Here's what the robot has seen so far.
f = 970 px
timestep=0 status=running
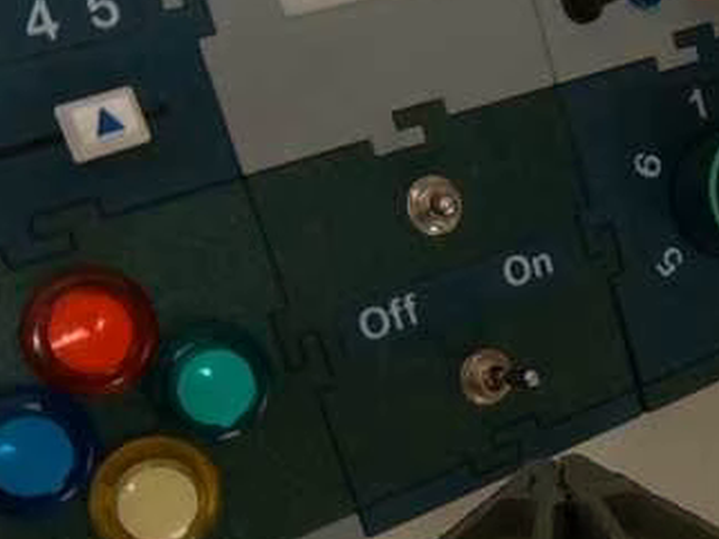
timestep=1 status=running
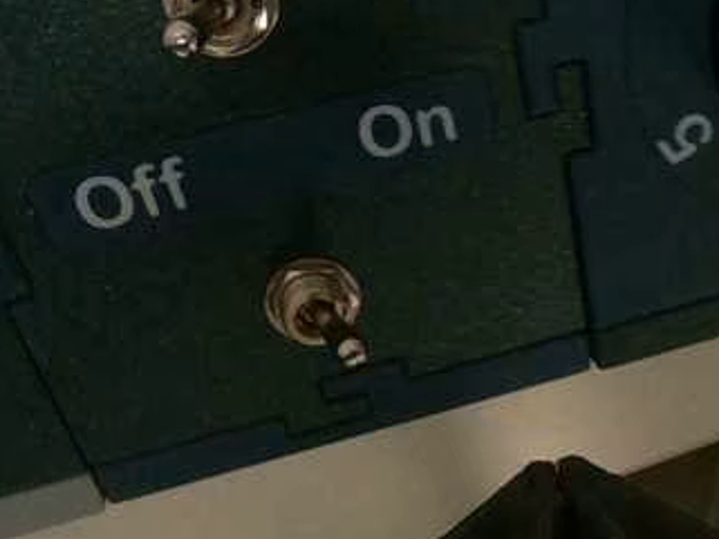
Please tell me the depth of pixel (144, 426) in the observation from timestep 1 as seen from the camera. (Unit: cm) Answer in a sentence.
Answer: Pixel (144, 426) in the observation from timestep 1 sits about 18.6 cm away.
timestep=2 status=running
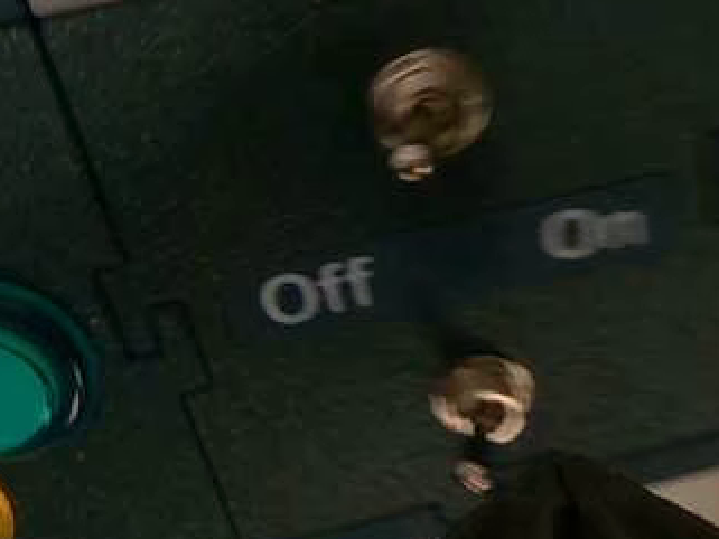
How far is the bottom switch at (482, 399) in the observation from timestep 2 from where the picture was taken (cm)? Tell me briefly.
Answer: 16.8 cm or so.
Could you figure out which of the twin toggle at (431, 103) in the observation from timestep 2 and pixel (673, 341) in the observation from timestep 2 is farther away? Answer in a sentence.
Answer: Pixel (673, 341) in the observation from timestep 2 lies farther out.
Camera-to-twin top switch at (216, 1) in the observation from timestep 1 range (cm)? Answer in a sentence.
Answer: The camera is 15.4 cm from the twin top switch at (216, 1) in the observation from timestep 1.
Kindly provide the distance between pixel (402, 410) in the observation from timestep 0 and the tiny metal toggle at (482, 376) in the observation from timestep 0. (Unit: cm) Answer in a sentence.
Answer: It's about 2.6 cm.
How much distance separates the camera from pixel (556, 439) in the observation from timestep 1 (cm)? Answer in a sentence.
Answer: The camera is 30.4 cm from pixel (556, 439) in the observation from timestep 1.
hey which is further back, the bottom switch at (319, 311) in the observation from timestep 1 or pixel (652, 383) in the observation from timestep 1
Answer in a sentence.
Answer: Pixel (652, 383) in the observation from timestep 1 is further.
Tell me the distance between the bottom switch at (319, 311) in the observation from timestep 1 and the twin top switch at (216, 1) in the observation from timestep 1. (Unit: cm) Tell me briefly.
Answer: Estimated: 5.4 cm.
